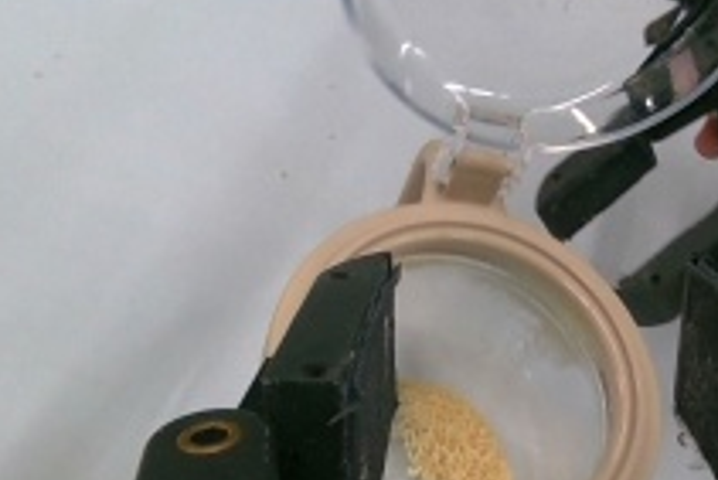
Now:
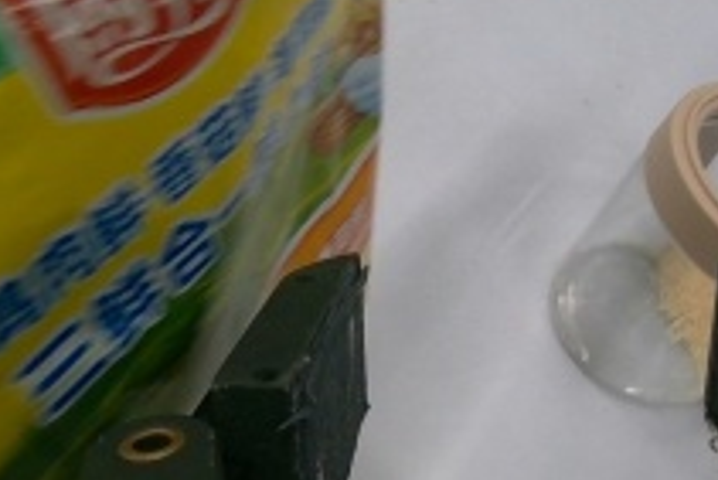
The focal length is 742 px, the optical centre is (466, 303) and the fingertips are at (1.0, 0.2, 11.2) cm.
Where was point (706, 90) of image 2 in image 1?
[362, 228]
